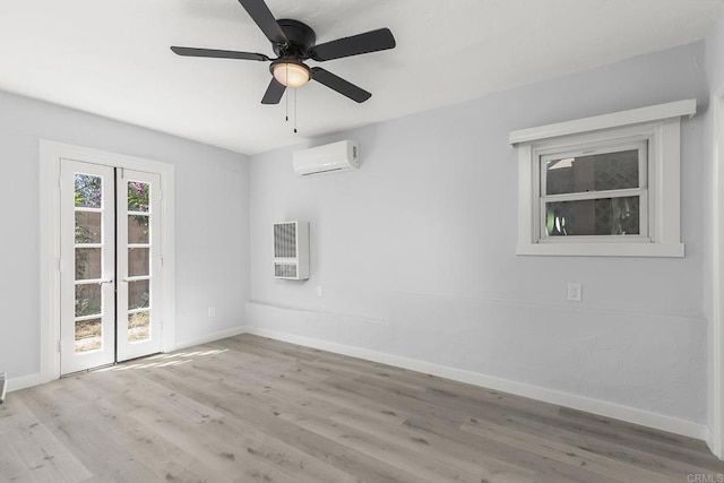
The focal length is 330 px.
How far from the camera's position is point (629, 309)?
2367 mm

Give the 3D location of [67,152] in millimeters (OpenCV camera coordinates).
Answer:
(-2816, -854, 3168)

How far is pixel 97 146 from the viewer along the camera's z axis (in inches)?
133

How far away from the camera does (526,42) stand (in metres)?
2.18

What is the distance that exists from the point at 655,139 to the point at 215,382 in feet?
13.2

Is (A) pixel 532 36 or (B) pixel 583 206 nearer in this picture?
(A) pixel 532 36

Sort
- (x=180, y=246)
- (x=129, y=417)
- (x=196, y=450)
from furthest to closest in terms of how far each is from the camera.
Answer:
(x=180, y=246) → (x=129, y=417) → (x=196, y=450)

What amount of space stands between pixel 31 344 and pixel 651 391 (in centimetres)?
499

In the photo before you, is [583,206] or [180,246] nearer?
[583,206]

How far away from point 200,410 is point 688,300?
3542 mm

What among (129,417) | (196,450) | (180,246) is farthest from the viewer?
(180,246)

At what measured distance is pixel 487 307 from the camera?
9.57ft

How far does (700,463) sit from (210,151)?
5.26 metres

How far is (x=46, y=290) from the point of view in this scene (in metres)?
3.03

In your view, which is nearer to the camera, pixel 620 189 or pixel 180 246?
pixel 620 189

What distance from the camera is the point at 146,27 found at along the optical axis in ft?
6.59

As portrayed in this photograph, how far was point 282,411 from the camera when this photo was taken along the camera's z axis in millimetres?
2527

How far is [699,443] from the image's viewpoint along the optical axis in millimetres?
2066

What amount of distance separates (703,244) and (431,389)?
2.17m

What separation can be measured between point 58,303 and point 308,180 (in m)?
2.78

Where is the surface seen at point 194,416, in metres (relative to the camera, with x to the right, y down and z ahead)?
(-1.24, 1.30, 2.45)

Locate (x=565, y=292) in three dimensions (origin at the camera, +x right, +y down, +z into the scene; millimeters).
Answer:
(1594, 400, 2602)

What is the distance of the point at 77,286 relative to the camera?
3238 mm
